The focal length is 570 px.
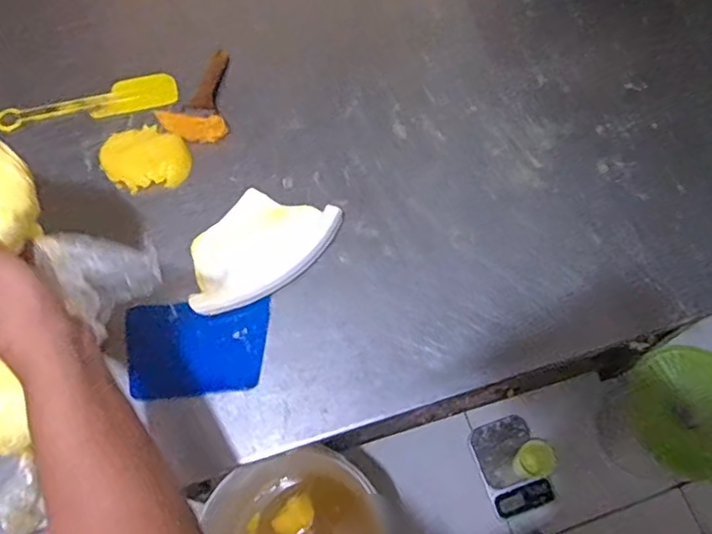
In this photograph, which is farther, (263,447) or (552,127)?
(552,127)

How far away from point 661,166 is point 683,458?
88.2cm

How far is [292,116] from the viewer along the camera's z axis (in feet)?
2.182

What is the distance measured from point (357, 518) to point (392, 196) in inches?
35.61

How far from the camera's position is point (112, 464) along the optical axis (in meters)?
0.328

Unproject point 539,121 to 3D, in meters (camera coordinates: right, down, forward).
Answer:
(0.212, -0.168, 0.646)

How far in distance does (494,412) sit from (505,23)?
0.915 m

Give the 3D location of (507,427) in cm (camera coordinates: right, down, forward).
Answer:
(36.0, 38.2, 133.1)

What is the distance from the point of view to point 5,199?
1.240ft

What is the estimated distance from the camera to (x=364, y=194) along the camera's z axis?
60.7cm

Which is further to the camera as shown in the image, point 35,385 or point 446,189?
point 446,189

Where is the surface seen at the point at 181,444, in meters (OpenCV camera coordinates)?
(-0.159, 0.162, 0.526)

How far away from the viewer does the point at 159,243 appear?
1.930 feet

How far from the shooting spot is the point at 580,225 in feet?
1.921

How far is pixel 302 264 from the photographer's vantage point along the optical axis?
0.565m

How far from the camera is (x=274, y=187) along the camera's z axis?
0.613 meters

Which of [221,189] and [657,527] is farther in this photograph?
[657,527]

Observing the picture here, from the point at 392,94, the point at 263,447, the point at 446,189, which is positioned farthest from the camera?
the point at 392,94

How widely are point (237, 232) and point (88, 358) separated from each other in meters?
0.243

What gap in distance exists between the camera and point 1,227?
1.216ft

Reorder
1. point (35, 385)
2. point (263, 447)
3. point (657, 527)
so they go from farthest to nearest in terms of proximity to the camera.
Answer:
point (657, 527), point (263, 447), point (35, 385)

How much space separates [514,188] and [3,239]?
1.527 feet

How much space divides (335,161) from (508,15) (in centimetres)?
31.8
